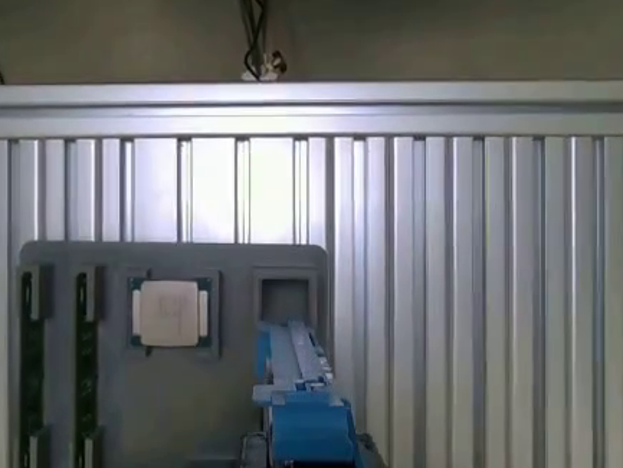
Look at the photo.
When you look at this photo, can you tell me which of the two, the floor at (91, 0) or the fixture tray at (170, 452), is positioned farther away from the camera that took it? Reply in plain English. Of the floor at (91, 0) and the fixture tray at (170, 452), the one sitting further away is the floor.
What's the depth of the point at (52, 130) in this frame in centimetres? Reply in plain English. The estimated depth of the point at (52, 130) from the camera is 37.1 centimetres.
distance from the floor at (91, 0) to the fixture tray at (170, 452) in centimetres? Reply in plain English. The distance of the floor at (91, 0) from the fixture tray at (170, 452) is about 113.5 centimetres.
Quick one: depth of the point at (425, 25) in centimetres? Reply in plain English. From the viewpoint of this photo, the point at (425, 25) is 123.5 centimetres away.
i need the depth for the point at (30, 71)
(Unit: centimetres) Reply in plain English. The z-distance from the camera to the point at (30, 71) is 119.1 centimetres.
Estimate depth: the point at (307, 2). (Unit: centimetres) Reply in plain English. The distance from the camera to the point at (307, 2) comes out to 121.9 centimetres.
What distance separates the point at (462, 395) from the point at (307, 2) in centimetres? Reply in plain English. Measured point to point, the point at (462, 395) and the point at (307, 2) are 103.6 centimetres apart.
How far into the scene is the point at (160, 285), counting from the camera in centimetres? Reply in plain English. In camera coordinates, the point at (160, 285) has a depth of 35.5 centimetres.
